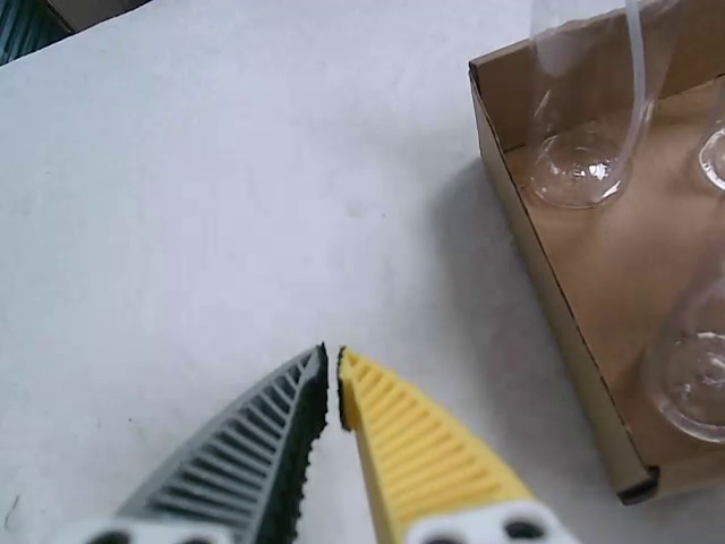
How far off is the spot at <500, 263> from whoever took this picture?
It's roughly 8.1 in from the lens.

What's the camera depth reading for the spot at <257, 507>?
Estimated at 3.3 in.

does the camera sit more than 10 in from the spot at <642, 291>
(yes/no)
No.

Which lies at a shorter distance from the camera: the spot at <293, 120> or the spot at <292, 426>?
The spot at <292, 426> is nearer.

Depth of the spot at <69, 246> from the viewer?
Maybe 10.0 in.

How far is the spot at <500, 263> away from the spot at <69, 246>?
The distance is about 8.0 in.

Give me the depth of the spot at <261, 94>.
Around 10.4 in.

